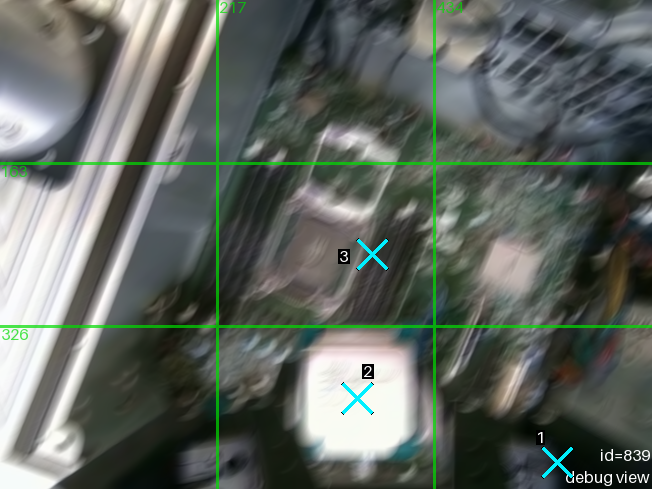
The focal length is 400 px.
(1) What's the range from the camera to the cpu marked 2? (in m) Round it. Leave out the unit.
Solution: 0.15
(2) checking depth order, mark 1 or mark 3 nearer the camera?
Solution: mark 1
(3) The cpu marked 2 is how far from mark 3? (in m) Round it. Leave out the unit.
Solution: 0.20
